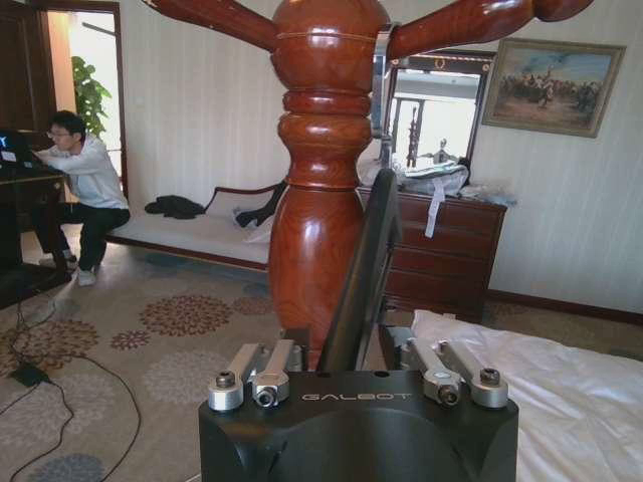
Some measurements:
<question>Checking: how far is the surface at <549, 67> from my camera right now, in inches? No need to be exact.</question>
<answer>approximately 112 inches</answer>
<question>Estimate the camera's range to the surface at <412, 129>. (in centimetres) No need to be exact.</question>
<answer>approximately 311 centimetres</answer>
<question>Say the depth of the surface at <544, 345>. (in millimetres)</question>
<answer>approximately 1390 millimetres</answer>
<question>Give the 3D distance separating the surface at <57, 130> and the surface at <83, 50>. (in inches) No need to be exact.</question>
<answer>approximately 66 inches</answer>
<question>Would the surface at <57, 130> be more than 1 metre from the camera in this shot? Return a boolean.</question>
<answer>true</answer>
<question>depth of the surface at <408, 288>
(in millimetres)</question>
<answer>approximately 3017 millimetres</answer>
